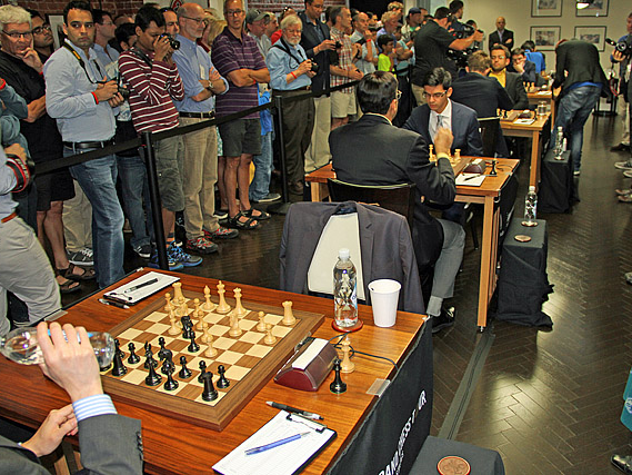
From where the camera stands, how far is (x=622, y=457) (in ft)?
8.48

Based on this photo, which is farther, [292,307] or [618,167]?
[618,167]

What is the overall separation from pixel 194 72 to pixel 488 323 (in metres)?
3.23

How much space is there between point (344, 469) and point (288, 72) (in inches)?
215

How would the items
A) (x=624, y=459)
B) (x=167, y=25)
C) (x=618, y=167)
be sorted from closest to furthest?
(x=624, y=459)
(x=167, y=25)
(x=618, y=167)

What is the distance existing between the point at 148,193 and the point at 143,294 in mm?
2580

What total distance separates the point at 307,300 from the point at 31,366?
104 cm

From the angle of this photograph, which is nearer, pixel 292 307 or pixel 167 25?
pixel 292 307

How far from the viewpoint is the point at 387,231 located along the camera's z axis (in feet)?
8.37

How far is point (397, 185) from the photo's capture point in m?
3.22

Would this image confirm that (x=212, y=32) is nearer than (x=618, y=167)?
Yes

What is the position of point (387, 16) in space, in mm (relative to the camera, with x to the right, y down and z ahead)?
(1154, -3584, 9287)

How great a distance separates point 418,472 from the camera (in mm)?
1863

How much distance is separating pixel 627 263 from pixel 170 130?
3890 mm

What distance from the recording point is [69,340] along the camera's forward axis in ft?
4.54

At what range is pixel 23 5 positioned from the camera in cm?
604

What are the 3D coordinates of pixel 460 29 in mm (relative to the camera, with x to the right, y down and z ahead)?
(2326, -3345, 9196)

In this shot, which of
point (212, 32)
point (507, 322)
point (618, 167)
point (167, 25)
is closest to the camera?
point (507, 322)

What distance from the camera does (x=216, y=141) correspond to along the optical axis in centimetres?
529

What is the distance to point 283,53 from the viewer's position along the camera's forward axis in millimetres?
6331

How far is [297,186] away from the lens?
6.86 meters

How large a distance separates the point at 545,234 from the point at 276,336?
104 inches

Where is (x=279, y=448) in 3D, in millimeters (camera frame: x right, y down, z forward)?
(-98, 565, 1540)
